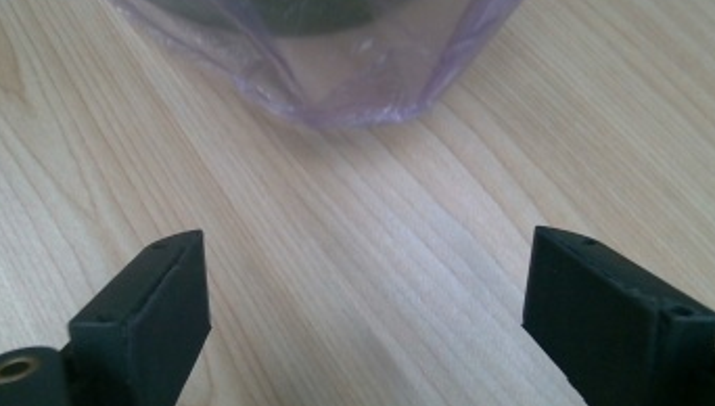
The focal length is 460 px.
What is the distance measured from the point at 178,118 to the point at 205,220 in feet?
0.129

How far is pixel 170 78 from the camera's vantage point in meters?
0.159

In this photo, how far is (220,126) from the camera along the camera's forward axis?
156mm

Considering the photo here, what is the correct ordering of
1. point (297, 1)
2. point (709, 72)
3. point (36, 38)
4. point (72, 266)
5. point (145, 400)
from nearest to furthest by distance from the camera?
point (145, 400) < point (72, 266) < point (36, 38) < point (297, 1) < point (709, 72)

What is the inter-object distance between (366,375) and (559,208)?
94mm

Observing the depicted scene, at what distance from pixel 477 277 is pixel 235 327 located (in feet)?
0.262

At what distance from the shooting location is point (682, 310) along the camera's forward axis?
67mm

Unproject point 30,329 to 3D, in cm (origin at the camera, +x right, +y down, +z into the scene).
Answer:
(-9.1, 3.5, 11.9)

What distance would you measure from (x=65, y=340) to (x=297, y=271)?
0.068 m

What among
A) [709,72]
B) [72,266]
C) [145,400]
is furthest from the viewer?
[709,72]

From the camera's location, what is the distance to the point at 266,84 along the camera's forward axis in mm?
166

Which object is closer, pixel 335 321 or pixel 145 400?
pixel 145 400

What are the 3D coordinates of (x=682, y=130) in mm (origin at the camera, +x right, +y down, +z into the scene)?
(135, -30, 199)

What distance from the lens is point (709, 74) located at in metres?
0.216

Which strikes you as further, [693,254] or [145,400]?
[693,254]

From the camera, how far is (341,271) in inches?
5.67

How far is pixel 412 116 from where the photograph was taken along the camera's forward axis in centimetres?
17.4

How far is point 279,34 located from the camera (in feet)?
0.580

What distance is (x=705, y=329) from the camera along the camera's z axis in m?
0.064

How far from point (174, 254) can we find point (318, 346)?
0.066 m

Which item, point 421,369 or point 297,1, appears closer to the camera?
point 421,369

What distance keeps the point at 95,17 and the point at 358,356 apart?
0.152 meters

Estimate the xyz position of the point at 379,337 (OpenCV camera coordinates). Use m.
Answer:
(0.007, 0.041, 0.138)
